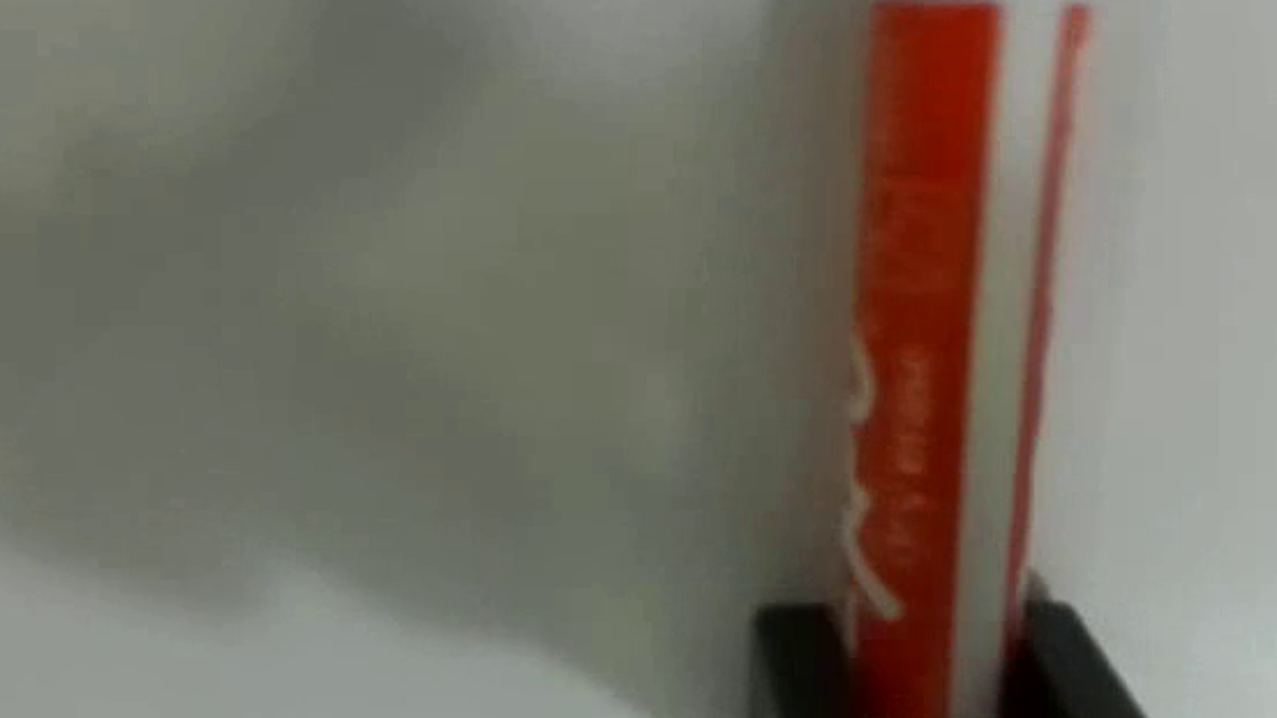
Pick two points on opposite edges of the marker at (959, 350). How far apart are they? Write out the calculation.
True span ≈ 1.6 cm
Edges: (855, 338), (1043, 361)
Apparent span = √((1043 - 855)² + (361 - 338)²) = 189 px
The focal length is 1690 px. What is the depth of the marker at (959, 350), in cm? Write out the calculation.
Depth = focal length × true span / apparent span = 1690 × 1.6 / 189 = 14.3 cm
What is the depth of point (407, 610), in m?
0.17
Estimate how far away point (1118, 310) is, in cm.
15.9
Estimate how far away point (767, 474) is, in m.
0.16
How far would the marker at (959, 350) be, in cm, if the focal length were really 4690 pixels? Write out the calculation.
Depth = focal length × true span / apparent span = 4690 × 1.6 / 189 = 39.7 cm
